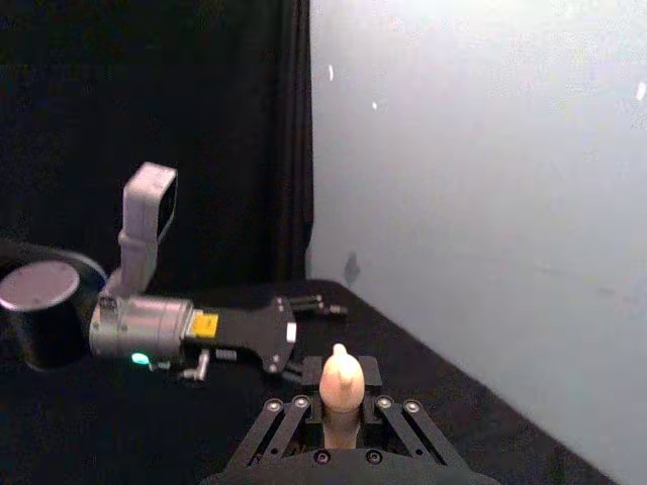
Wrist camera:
Are the camera and pixel 462,364 separated by more than 45 inches? Answer: no
Are the camera and pixel 593,461 separated by more than 40 inches? Answer: no
Are the camera and pixel 197,292 separated by more than 70 inches? Answer: no
Are the camera and pixel 527,45 separated by more than 22 inches? Answer: no
Are the camera and pixel 335,297 separated by more than 60 inches? Answer: no
Are the camera and pixel 118,419 separated by more than 9 inches? Answer: yes
Find the distance between pixel 334,207 and the camera. Answer in inches. Number only. Answer: 34.8
